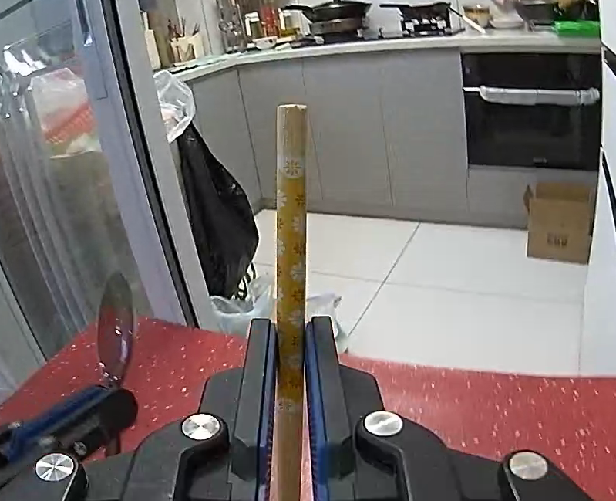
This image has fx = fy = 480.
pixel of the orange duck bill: can't see any orange duck bill
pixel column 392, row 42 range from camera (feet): 5.5
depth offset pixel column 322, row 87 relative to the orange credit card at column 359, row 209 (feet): not in the image
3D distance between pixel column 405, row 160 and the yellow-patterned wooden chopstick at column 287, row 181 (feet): 6.2
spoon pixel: column 116, row 320
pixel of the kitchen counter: column 375, row 50
